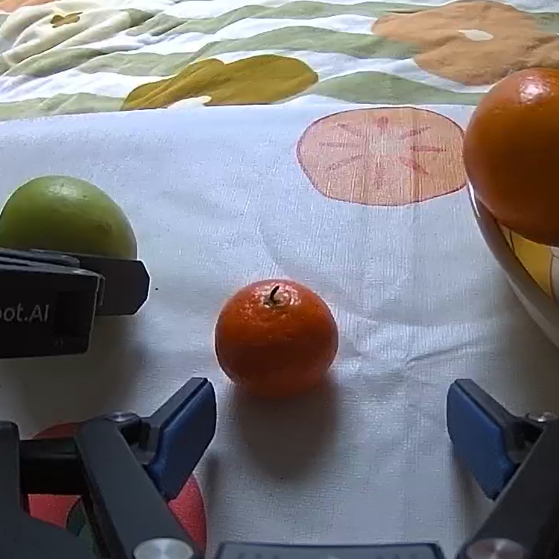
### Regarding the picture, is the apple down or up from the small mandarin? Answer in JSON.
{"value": "up"}

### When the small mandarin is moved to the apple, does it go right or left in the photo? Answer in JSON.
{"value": "left"}

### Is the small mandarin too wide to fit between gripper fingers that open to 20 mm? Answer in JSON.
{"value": true}

